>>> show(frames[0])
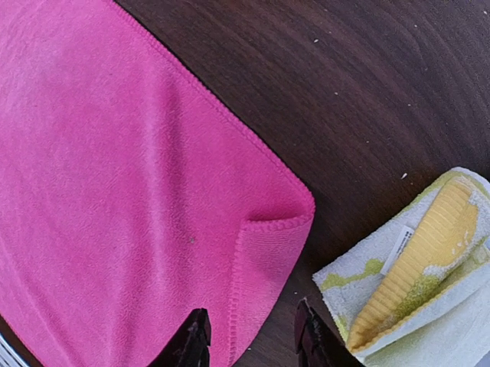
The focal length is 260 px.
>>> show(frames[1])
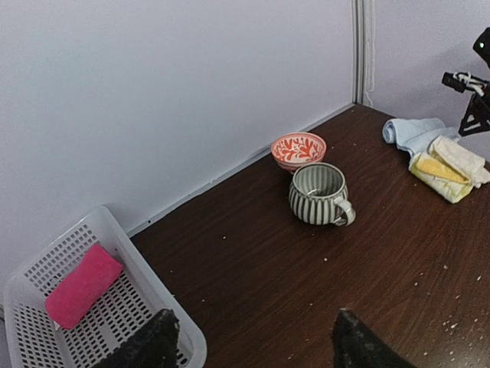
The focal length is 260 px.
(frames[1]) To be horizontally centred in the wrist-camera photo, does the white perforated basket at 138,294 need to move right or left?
right
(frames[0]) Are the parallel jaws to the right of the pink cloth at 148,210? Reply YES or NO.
YES.
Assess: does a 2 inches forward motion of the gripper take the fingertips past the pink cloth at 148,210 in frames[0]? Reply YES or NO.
NO.
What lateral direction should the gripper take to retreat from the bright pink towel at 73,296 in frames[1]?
right
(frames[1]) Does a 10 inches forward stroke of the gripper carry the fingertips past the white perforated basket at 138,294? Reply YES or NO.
YES.
